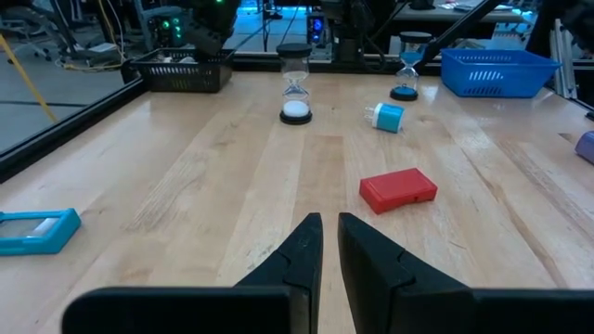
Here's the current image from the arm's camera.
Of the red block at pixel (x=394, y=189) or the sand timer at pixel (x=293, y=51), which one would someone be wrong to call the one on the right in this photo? the sand timer
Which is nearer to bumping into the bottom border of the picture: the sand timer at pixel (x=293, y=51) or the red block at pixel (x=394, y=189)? the red block
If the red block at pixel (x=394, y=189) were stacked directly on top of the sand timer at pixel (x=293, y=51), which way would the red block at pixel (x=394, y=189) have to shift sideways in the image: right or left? left
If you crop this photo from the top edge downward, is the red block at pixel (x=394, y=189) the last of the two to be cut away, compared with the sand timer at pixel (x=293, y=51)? yes
